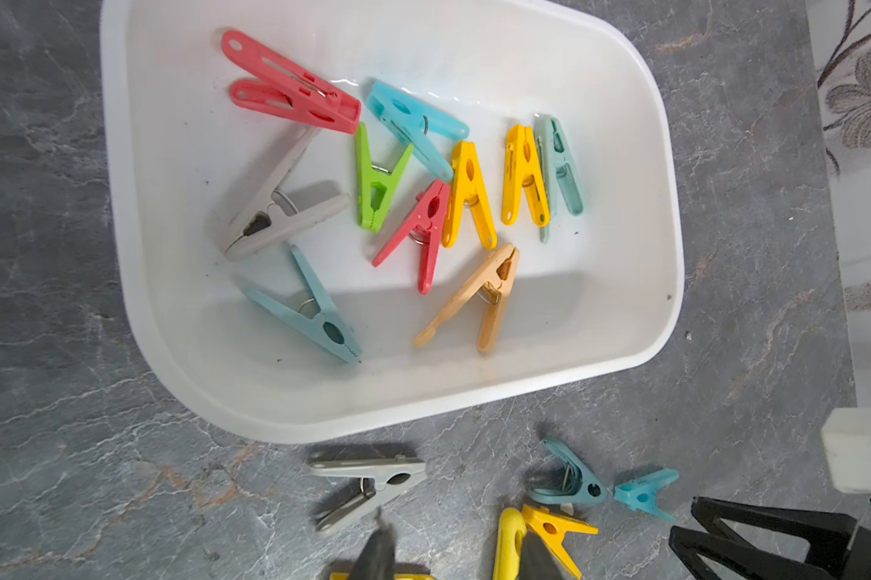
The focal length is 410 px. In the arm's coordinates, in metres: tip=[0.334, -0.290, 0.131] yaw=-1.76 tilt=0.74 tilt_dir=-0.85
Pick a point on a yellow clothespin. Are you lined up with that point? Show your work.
Yellow clothespin: at (505, 575)
Going straight down, the gripper lands at: (452, 548)
Error right in the picture ≈ -0.001 m
Error up in the picture ≈ 0.003 m
Picture right, in the arm's axes = (cos(yaw), sin(yaw)) = (cos(-1.76), sin(-1.76)) = (-0.188, -0.982)
Picture up, in the arm's axes = (-sin(yaw), cos(yaw)) = (0.982, -0.188)
Move = error right * picture right + error up * picture up = -0.001 * (-0.188, -0.982) + 0.003 * (0.982, -0.188) = (0.003, 0.000) m
Goal = tip + move = (0.334, -0.290) + (0.003, 0.000) = (0.337, -0.290) m
Length of the move = sqrt(0.003^2 + 0.000^2) = 0.003 m
Lined up (within 0.02 m)? 0.003 < 0.02, so yes
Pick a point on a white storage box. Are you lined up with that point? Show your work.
White storage box: at (125, 218)
Going straight down, the gripper lands at: (452, 548)
Error right in the picture ≈ -0.073 m
Error up in the picture ≈ 0.077 m
Picture right, in the arm's axes = (cos(yaw), sin(yaw)) = (cos(-1.76), sin(-1.76)) = (-0.188, -0.982)
Picture up, in the arm's axes = (-sin(yaw), cos(yaw)) = (0.982, -0.188)
Move = error right * picture right + error up * picture up = -0.073 * (-0.188, -0.982) + 0.077 * (0.982, -0.188) = (0.089, 0.057) m
Goal = tip + move = (0.334, -0.290) + (0.089, 0.057) = (0.423, -0.233) m
Length of the move = sqrt(0.089^2 + 0.057^2) = 0.106 m
Lined up (within 0.02 m)? 0.106 >= 0.02, so no
